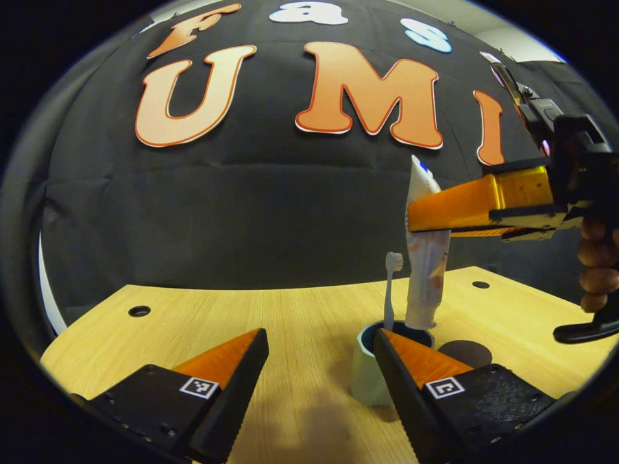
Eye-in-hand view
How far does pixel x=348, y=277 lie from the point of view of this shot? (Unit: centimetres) ~53.7 cm
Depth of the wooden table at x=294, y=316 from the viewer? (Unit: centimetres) ~40.6 cm
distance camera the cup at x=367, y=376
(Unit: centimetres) ~16.4 cm
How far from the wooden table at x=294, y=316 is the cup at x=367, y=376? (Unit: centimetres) ~25.8 cm
